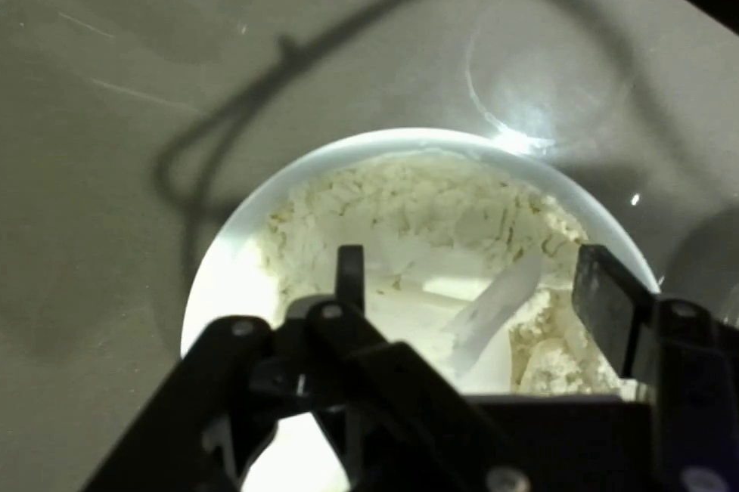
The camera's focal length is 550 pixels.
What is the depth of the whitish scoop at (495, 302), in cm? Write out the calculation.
Actual size ~ 4.9 cm
Opposite edges: (447, 361), (539, 250)
Apparent size = sqrt((539 - 447)**2 + (361 - 250)**2) = 144 px
Depth = focal length * actual size / apparent size = 550 * 4.9 / 144 = 18.7 cm
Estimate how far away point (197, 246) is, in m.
0.27
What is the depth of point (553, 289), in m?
0.19
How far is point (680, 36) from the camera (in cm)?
23.2
